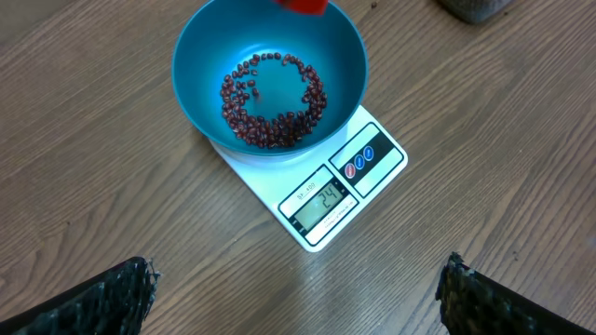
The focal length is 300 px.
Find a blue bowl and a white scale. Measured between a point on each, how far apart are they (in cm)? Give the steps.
Blue bowl: pixel (200, 65), depth ≈ 28.7 cm
White scale: pixel (368, 158), depth ≈ 32.5 cm
Offset across the image ≈ 18.9 cm
Depth offset = 32.5 − 28.7 = 3.8 cm
Straight-line distance = √(offset across the image² + depth offset²) = √(18.9² + 3.8²) = 19.3 cm
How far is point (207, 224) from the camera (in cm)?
31.8
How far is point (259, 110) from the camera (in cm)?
31.1
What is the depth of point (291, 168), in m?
0.313
